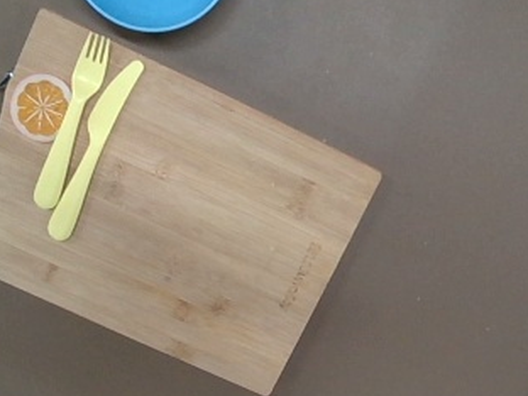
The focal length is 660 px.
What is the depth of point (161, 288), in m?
0.597
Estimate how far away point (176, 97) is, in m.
0.569
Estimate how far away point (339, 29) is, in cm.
57.8
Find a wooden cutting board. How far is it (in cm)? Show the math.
Position in the image: (203, 251)
Edge pixels: (105, 325), (212, 90)
Size in pixels = √((212 - 105)² + (325 - 90)²) = 258 px
Physical size ≈ 23.5 cm
Distance from the camera = focal length × physical size / size in pixels = 660 × 23.5 / 258 = 60.1 cm
